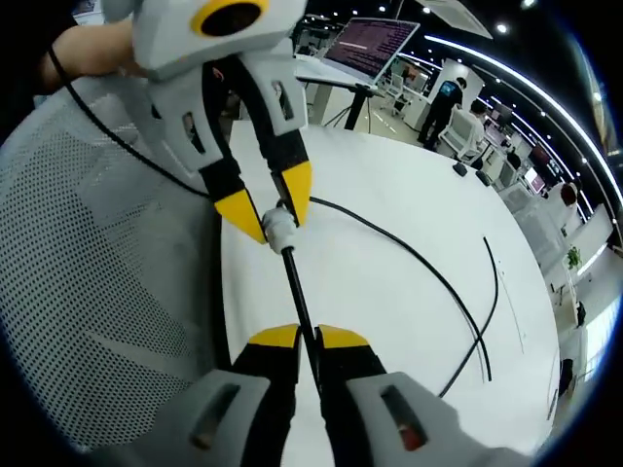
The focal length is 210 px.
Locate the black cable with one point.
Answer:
(291, 277)

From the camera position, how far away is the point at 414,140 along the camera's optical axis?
308.6cm

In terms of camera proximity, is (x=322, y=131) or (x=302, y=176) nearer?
(x=302, y=176)

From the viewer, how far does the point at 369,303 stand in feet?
0.760

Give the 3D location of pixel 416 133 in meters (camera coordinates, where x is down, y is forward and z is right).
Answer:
(-2.083, 3.428, 2.123)

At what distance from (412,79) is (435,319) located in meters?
5.841

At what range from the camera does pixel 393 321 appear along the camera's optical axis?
0.732 feet

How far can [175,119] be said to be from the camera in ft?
0.253

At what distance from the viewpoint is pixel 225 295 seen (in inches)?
7.69

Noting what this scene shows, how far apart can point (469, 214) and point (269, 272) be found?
547 mm

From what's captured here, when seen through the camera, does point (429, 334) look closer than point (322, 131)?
Yes

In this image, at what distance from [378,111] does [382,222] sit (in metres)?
4.475

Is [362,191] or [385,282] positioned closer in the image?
[385,282]

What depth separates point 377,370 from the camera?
64 mm

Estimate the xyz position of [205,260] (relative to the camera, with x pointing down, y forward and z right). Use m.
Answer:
(0.029, 0.217, -0.124)

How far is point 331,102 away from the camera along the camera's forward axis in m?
1.933

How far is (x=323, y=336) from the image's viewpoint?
94 millimetres

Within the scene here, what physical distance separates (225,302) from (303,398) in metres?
0.126
